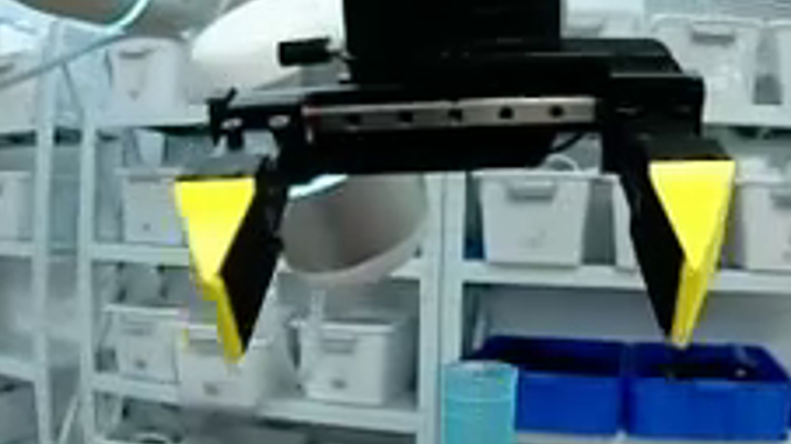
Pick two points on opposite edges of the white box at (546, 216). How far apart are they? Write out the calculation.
Physical size ≈ 24.7 cm
Opposite edges: (484, 216), (586, 216)
Size in pixels = 586 − 484 = 102 px
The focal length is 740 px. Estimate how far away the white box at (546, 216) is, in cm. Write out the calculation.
Depth = focal length × physical size / size in pixels = 740 × 24.7 / 102 = 179.2 cm
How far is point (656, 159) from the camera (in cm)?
16.0
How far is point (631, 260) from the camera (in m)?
1.78
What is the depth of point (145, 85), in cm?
208.8
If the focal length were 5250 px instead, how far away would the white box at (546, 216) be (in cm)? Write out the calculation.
Depth = focal length × physical size / size in pixels = 5250 × 24.7 / 102 = 1271.3 cm
